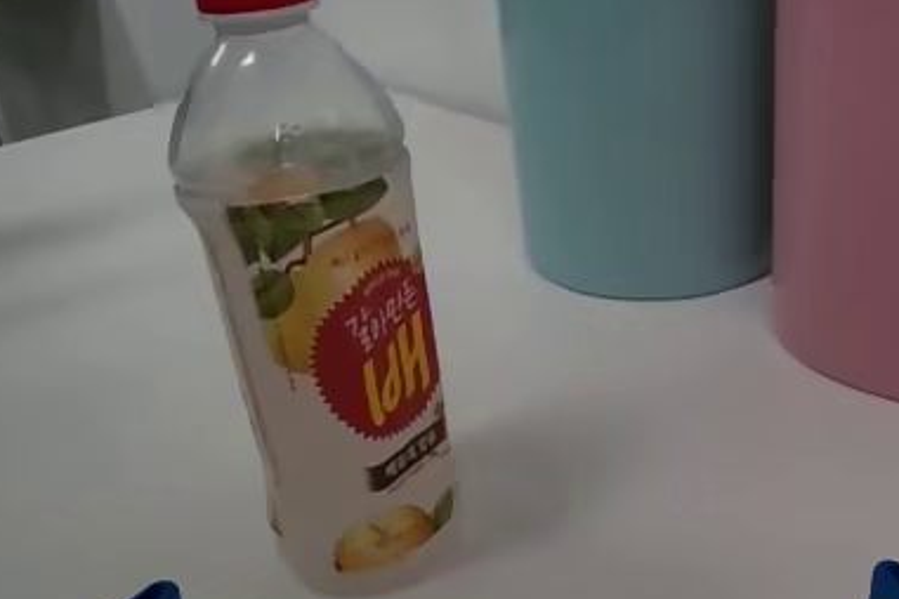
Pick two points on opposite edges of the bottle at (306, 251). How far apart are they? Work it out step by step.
Actual size ≈ 6.0 cm
Edges: (211, 269), (415, 231)
Size in pixels = √((415 − 211)² + (269 − 231)²) = 208 px
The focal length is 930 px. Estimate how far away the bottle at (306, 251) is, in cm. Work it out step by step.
Distance = focal length × actual size ÷ size in pixels = 930 × 6.0 ÷ 208 = 26.8 cm
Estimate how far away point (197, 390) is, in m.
0.45
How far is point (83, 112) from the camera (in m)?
1.97
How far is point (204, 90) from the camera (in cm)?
25.1
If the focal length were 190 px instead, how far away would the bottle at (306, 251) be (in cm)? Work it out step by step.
Distance = focal length × actual size ÷ size in pixels = 190 × 6.0 ÷ 208 = 5.5 cm
